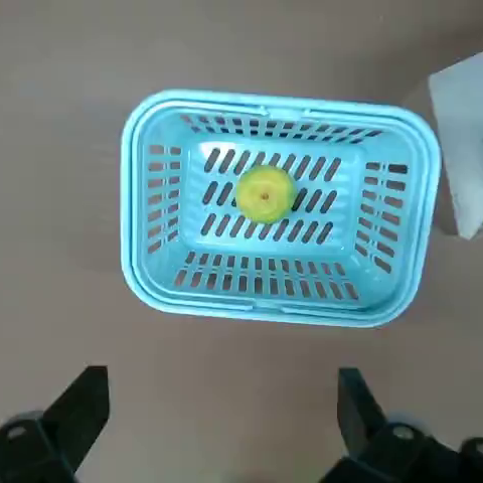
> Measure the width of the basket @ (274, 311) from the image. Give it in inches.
Approximately 12.7 inches.
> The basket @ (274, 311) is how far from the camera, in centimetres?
It's 43.3 centimetres away.
